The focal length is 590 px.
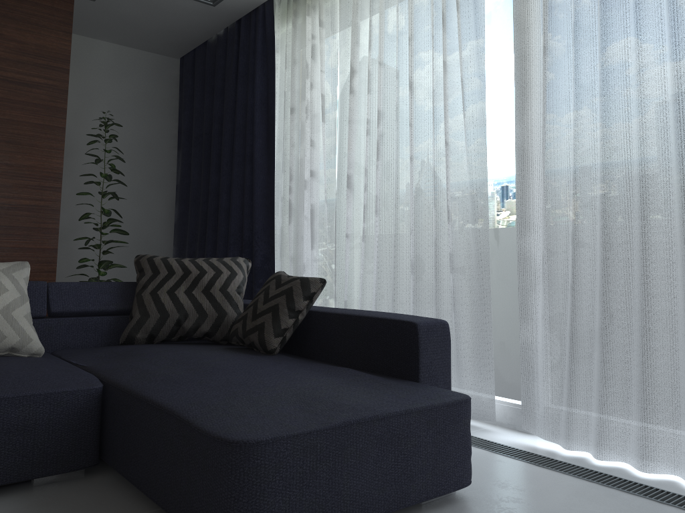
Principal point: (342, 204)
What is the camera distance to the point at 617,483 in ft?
6.26

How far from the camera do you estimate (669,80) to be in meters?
2.06

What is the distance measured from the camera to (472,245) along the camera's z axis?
2723mm

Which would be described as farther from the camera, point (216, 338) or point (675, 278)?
point (216, 338)

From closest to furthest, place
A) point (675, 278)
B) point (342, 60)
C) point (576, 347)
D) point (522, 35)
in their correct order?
point (675, 278), point (576, 347), point (522, 35), point (342, 60)

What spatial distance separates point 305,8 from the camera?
3998 mm

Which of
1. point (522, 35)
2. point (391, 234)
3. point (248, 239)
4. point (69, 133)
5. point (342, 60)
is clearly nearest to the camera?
point (522, 35)

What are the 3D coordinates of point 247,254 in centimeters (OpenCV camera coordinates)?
(-67, 36, 416)

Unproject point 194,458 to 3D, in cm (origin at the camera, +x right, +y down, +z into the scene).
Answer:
(-36, 62, 144)

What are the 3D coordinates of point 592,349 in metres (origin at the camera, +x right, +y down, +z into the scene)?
(0.93, 0.54, 2.20)

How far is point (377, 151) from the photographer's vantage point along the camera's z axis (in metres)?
3.20

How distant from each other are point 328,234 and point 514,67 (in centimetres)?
145

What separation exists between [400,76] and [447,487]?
2099mm

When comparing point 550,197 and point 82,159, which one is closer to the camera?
point 550,197

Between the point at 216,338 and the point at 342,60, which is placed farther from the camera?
the point at 342,60

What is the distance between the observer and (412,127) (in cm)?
301

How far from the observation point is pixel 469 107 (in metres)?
2.77

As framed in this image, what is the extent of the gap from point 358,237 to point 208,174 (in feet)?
6.12

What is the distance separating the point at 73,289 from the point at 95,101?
98.7 inches

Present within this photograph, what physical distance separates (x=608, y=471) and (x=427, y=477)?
0.78 metres

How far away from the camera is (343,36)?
11.8 feet

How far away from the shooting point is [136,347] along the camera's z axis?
8.30 feet

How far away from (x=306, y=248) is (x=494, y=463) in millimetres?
1903
